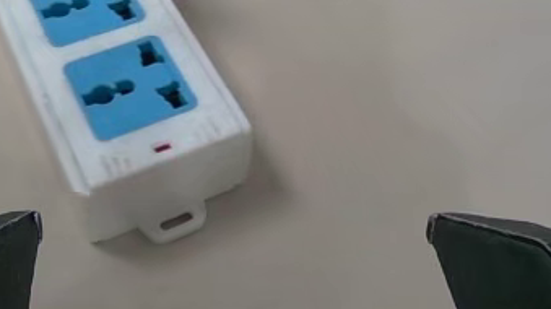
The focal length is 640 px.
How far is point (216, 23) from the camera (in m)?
0.264
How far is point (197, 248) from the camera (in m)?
0.209
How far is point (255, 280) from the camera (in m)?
0.204
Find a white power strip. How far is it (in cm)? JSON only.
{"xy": [148, 132], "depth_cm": 19.8}
